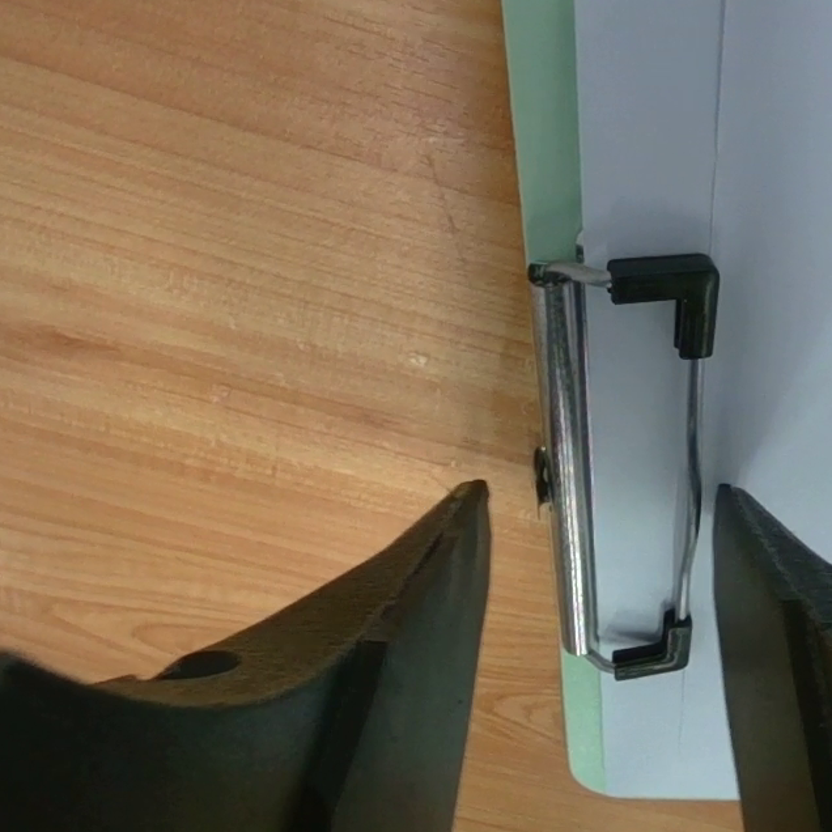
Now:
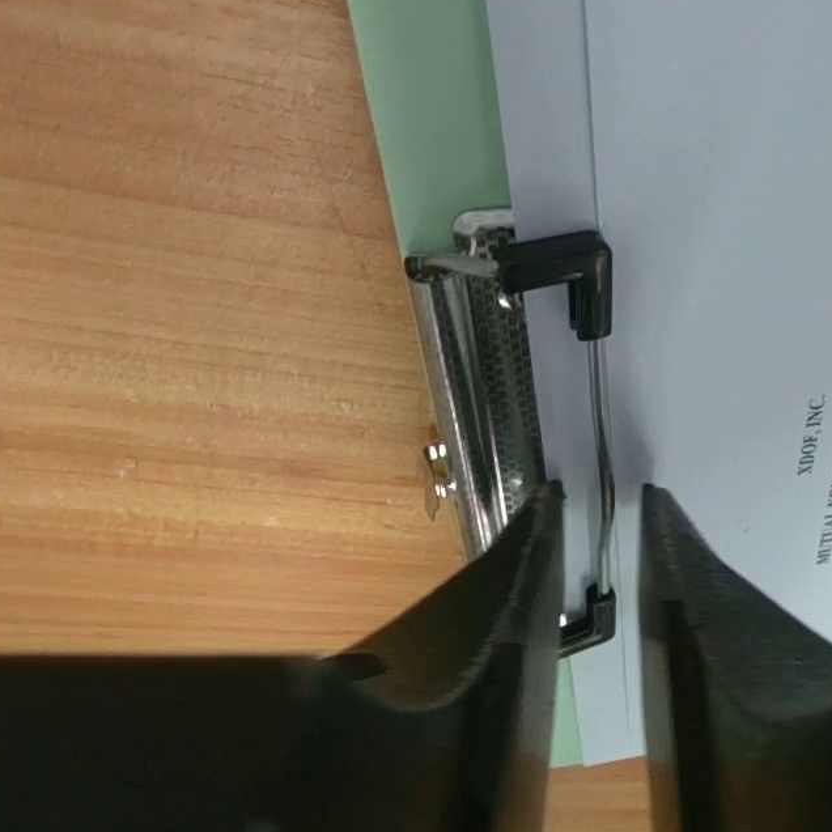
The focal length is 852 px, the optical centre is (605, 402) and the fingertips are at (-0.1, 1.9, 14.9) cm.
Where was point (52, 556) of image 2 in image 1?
[147, 473]
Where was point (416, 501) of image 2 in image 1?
[481, 469]
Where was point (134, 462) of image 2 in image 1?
[227, 390]
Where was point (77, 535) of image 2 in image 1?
[170, 455]
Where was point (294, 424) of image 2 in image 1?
[373, 371]
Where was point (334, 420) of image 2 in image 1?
[410, 373]
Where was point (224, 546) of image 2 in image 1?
[297, 487]
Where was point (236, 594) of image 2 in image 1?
[303, 538]
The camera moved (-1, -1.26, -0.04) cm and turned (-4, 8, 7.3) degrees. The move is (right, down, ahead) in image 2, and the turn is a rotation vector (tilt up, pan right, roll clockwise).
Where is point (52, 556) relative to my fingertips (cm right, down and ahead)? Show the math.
In image 1: (147, 473)
Lens distortion: small
Corrected for the turn = (147, 473) rotated by (4, -8, -7.3) degrees = (-6, 488)
Shift in y = 488 - 556 = -68 px
Pixels from centre = 488 - 402 = 86 px
Depth = (focal length × move down - pixels from centre × move ahead) / shift = (852 × (-1.26) - 86 × (-0.04)) / (-68) = (-1073.52 - (-3.44)) / (-68) = -1070.08 / (-68) = 15.7 cm
Right of the camera = (x - centre x) × depth / focal length = (52 - 605) × 15.7 / 852 = -10.2 cm
Down from the camera = (y - centre y) × depth / focal length = (556 - 402) × 15.7 / 852 = 2.8 cm
Offset = (right, down, depth) - fingertips = (-10.2, 2.8, 15.7) - (-0.1, 1.9, 14.9) = (-10.1, 0.9, 0.8) cm
Would closing now pinch that exact spot? no
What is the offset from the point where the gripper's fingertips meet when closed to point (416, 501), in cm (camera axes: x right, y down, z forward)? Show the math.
In image 1: (481, 469)
Lens distortion: small
Corrected for the turn = (481, 469) rotated by (4, -8, -7.3) degrees = (363, 434)
Shift in y = 434 - 501 = -67 px
Pixels from centre = 434 - 402 = 32 px
Depth = (focal length × move down - pixels from centre × move ahead) / shift = (852 × (-1.26) - 32 × (-0.04)) / (-67) = (-1073.52 - (-1.28)) / (-67) = -1072.24 / (-67) = 16.0 cm
Right of the camera = (x - centre x) × depth / focal length = (416 - 605) × 16.0 / 852 = -3.5 cm
Down from the camera = (y - centre y) × depth / focal length = (501 - 402) × 16.0 / 852 = 1.9 cm
Offset = (right, down, depth) - fingertips = (-3.5, 1.9, 16.0) - (-0.1, 1.9, 14.9) = (-3.4, 0.0, 1.1) cm
Would closing now pinch that exact spot? maybe
